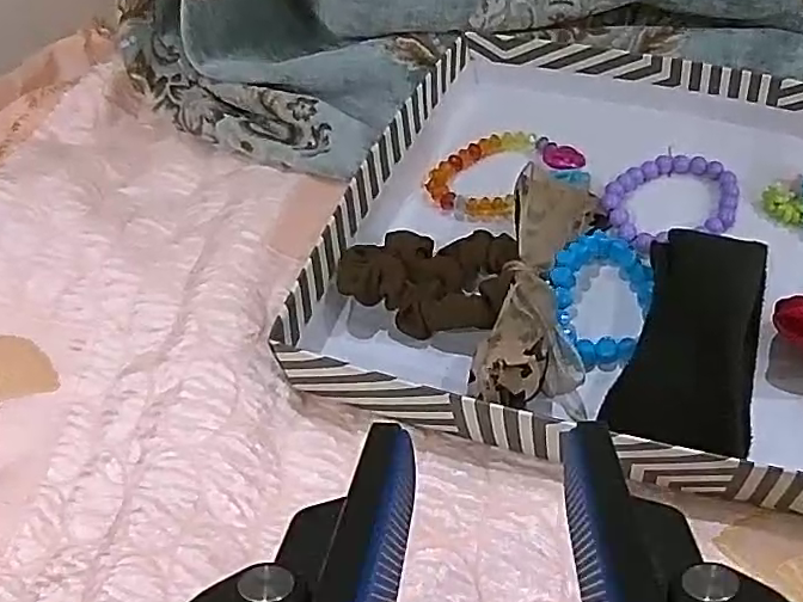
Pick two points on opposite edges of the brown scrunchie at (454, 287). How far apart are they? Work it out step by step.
Actual size ≈ 7.3 cm
Edge pixels: (336, 287), (508, 282)
Size in pixels = √((508 - 336)² + (287 - 282)²) = 172 px
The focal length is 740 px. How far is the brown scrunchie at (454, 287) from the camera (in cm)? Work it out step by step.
Depth = focal length × actual size / size in pixels = 740 × 7.3 / 172 = 31.4 cm
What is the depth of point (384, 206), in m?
0.354
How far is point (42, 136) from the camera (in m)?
0.439
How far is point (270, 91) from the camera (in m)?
0.427
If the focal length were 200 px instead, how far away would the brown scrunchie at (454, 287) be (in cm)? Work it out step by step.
Depth = focal length × actual size / size in pixels = 200 × 7.3 / 172 = 8.5 cm
